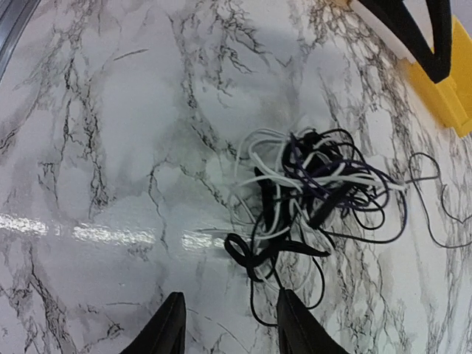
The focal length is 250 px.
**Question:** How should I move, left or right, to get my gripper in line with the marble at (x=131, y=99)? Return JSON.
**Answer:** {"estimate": "left"}

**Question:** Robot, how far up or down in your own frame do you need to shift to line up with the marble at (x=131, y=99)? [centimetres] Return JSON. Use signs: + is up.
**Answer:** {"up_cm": 6.2}

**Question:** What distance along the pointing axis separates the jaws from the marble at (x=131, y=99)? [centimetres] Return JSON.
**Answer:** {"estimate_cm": 11.8}

